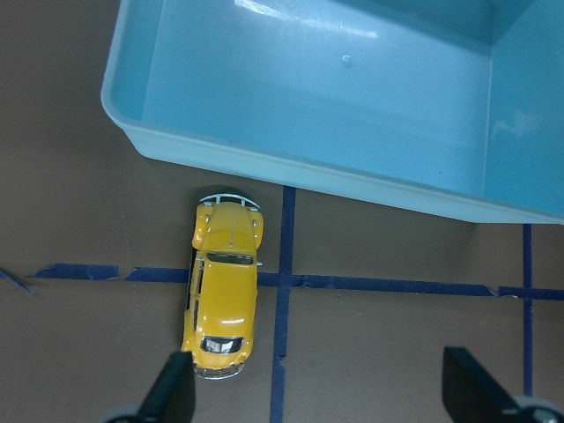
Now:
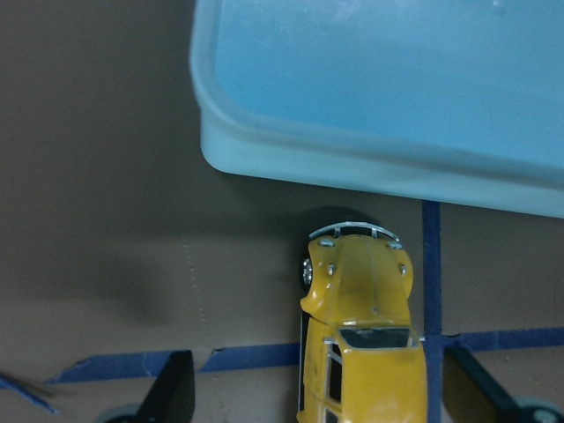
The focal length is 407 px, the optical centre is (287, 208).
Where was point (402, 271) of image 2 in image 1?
[253, 224]
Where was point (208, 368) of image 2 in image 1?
[129, 279]
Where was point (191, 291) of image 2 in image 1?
[122, 230]
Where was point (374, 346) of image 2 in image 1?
[224, 262]
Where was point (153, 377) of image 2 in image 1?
[93, 280]
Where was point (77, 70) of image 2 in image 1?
[60, 91]
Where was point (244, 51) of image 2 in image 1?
[167, 84]
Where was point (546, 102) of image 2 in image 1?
[379, 127]
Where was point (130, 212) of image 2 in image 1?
[87, 179]
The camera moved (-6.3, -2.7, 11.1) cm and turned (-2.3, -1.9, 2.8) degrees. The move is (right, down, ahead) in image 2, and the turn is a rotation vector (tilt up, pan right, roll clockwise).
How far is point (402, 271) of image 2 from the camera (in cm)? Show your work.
Same point in image 1: (253, 224)
Lens distortion: small
Without the rotation = (253, 224) rotated by (2.3, 1.9, -2.8) degrees = (267, 209)
Disparity in x = 267 - 402 = -135 px
Pixels from centre = 267 - 287 = -20 px
Depth = (focal length * move right - pixels from centre * move ahead) / disparity = (407 * (-6.3) - (-20) * 11.1) / (-135) = (-2564.1 - (-222)) / (-135) = -2342.1 / (-135) = 17.3 cm
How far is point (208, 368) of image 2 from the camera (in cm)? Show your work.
Same point in image 1: (129, 279)
Lens distortion: small
Without the rotation = (129, 279) rotated by (2.3, 1.9, -2.8) degrees = (148, 269)
Disparity in y = 269 - 368 = -99 px
Pixels from centre = 269 - 208 = 61 px
Depth = (focal length * move down - pixels from centre * move ahead) / disparity = (407 * (-2.7) - 61 * 11.1) / (-99) = (-1098.9 - 677.1) / (-99) = -1776 / (-99) = 17.9 cm
